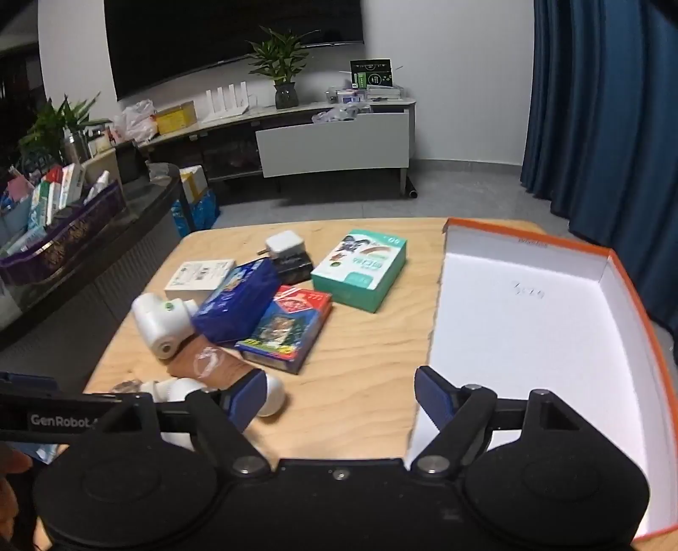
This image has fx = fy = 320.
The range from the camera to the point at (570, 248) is 0.304 metres.
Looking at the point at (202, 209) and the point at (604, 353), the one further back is the point at (202, 209).
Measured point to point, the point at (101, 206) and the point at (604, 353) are 0.811 metres apart.
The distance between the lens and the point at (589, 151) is 0.925 metres.
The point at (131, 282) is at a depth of 0.540 metres.
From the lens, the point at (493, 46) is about 1.176 metres away.
